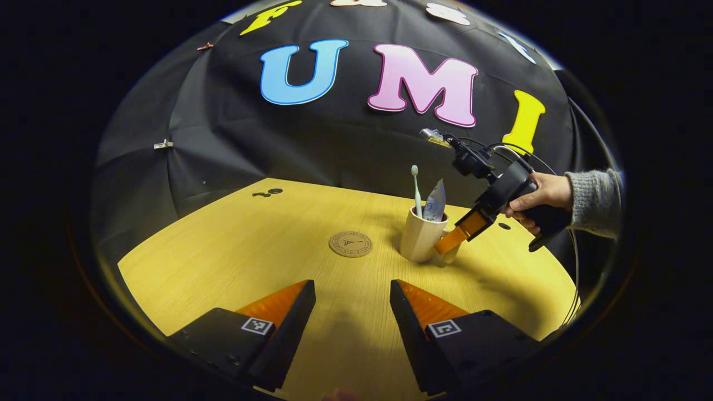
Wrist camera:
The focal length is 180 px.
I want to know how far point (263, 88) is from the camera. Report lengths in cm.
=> 44 cm or so.
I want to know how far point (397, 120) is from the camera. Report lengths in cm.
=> 49 cm or so.
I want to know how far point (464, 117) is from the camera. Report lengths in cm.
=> 44 cm or so.
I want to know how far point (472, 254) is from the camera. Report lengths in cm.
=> 33 cm or so.
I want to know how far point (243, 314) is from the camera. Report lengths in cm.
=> 8 cm or so.
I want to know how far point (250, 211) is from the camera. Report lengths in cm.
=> 43 cm or so.
